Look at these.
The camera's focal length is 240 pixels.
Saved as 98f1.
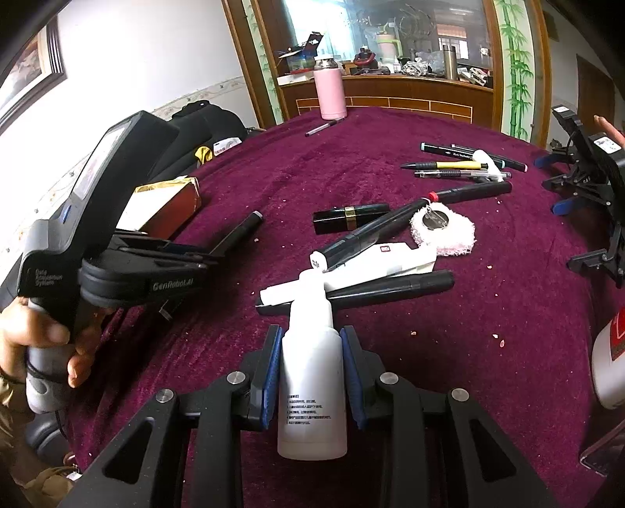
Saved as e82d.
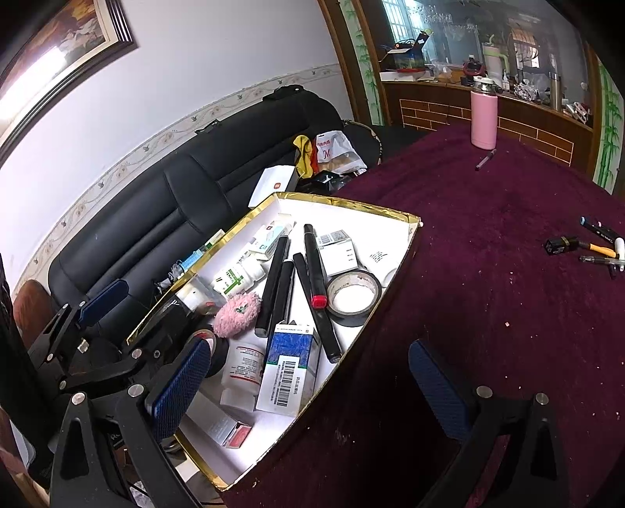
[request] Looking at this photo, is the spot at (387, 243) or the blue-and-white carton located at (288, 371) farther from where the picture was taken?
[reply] The spot at (387, 243)
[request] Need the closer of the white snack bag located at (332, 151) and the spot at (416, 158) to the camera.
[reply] The spot at (416, 158)
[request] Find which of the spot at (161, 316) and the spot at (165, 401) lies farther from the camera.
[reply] The spot at (161, 316)
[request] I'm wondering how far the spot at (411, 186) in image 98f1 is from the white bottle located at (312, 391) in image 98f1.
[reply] 26.1 cm
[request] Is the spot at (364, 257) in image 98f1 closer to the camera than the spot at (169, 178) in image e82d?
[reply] Yes
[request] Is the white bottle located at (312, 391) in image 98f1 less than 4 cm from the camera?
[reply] No
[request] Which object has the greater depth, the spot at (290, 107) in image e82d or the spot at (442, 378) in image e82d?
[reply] The spot at (290, 107) in image e82d
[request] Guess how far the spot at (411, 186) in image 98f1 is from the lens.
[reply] 26.0 cm
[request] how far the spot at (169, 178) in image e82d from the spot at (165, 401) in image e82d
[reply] 106.7 cm
